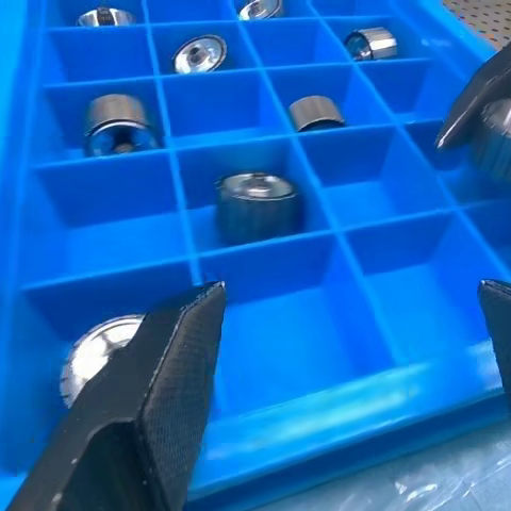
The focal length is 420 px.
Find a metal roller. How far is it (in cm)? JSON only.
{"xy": [312, 112], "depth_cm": 21.2}
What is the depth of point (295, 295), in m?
0.183
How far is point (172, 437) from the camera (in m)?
0.066
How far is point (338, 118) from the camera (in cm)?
21.4
